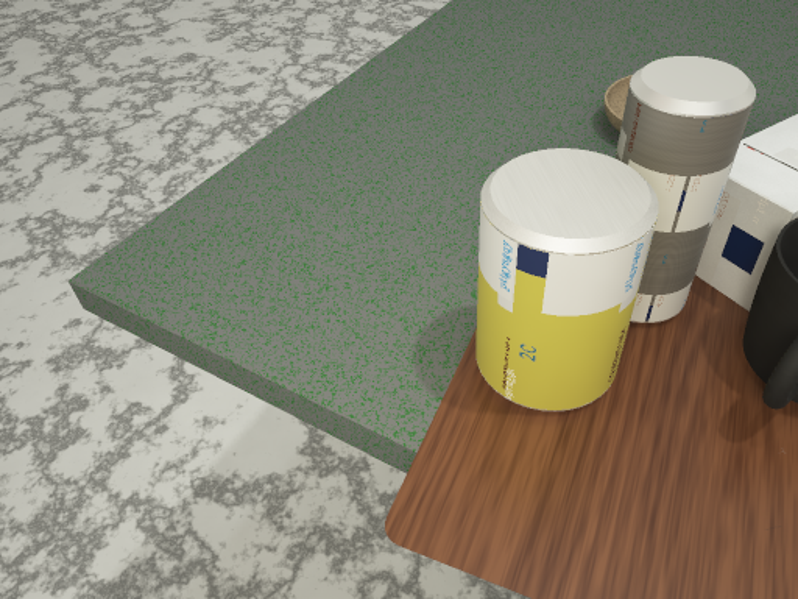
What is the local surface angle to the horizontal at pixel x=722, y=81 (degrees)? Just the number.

0

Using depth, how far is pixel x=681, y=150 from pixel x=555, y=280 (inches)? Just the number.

3.4

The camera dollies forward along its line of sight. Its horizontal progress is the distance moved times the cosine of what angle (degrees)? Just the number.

44

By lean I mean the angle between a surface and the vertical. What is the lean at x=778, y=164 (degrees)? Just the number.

90

